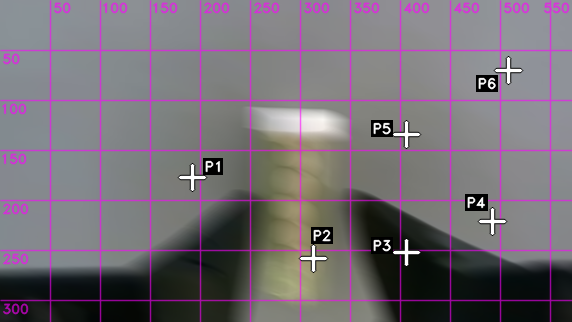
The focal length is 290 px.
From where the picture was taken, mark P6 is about 4.1 inches away.
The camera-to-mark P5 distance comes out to 4.2 inches.
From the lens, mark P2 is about 3.9 inches away.
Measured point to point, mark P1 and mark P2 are 2.2 inches apart.
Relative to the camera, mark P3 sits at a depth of 2.9 inches.
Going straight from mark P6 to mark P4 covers 2.2 inches.
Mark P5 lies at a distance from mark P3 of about 2.0 inches.
